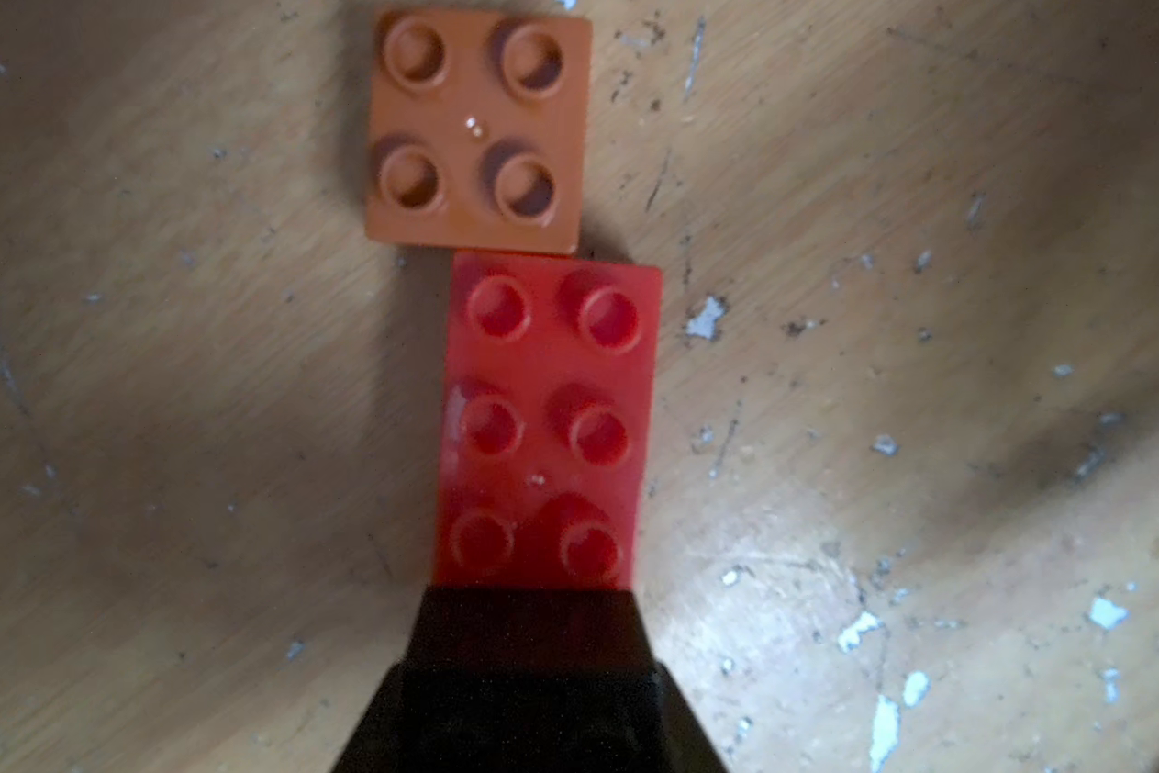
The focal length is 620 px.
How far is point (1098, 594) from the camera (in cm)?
10.9
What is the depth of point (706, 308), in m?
0.10
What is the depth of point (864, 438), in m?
0.11
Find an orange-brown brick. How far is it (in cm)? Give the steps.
Position in the image: (478, 79)
Edge pixels: (370, 122), (584, 137)
Apparent size = sqrt((584 - 370)**2 + (137 - 122)**2) = 215 px
Actual size ~ 2.9 cm
Distance from the camera = focal length * actual size / apparent size = 620 * 2.9 / 215 = 8.4 cm
